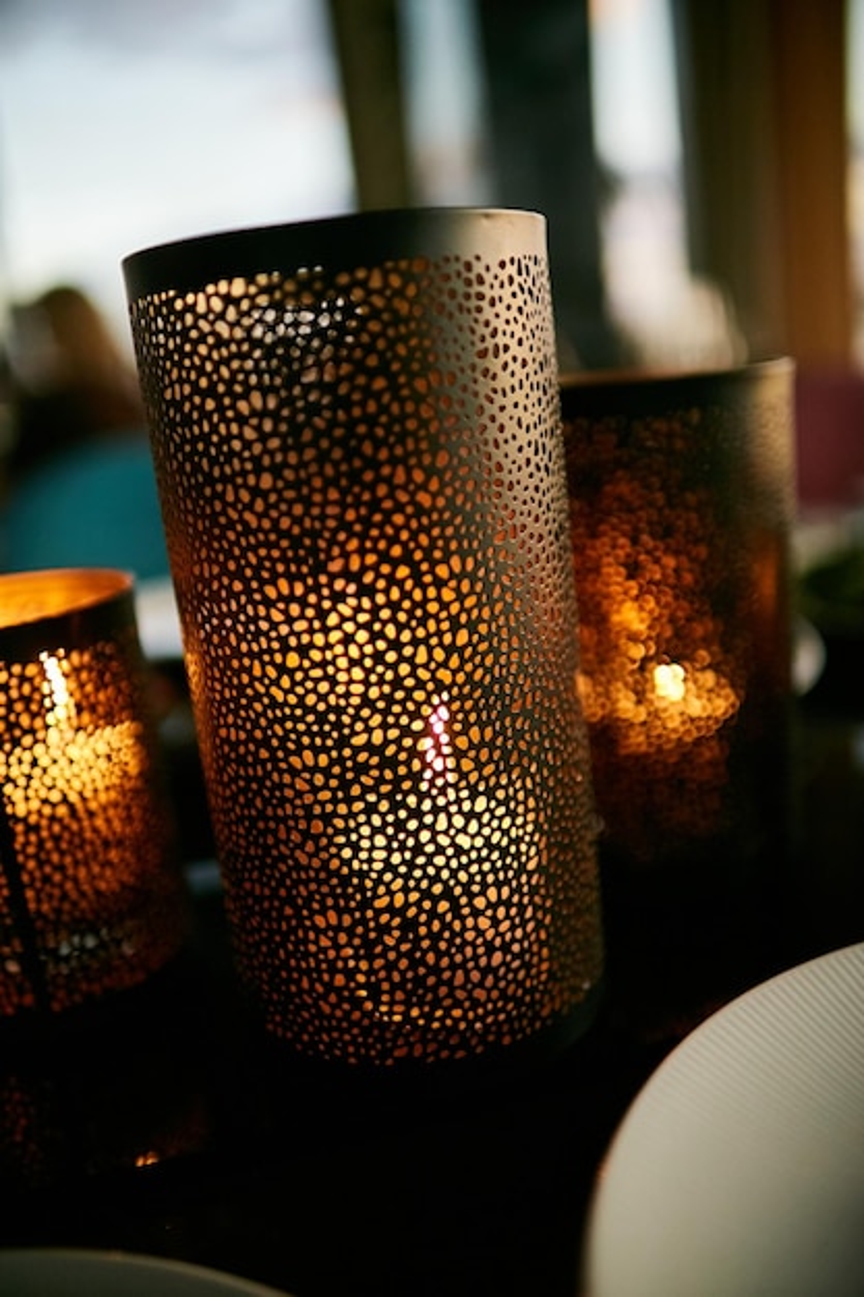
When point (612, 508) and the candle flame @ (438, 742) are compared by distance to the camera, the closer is the candle flame @ (438, 742).
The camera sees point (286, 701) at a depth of 15.6 inches.
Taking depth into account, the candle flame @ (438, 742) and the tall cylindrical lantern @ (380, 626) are 1.3 inches apart.
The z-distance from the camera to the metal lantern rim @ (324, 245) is 14.5 inches.
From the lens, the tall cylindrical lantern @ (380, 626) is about 15.4 inches away.
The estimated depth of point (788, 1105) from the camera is 14.5 inches.
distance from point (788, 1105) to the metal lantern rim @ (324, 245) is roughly 8.6 inches
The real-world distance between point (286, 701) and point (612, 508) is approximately 5.0 inches.
